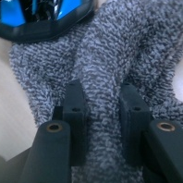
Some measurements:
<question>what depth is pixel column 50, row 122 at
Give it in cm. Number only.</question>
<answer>6.9</answer>
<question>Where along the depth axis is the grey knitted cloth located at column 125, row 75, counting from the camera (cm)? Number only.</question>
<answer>9.3</answer>
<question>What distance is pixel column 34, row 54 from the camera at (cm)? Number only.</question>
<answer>10.0</answer>
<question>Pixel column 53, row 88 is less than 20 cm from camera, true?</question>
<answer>yes</answer>
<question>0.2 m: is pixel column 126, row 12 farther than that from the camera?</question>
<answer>no</answer>
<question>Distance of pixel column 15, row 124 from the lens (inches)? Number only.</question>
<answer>5.0</answer>
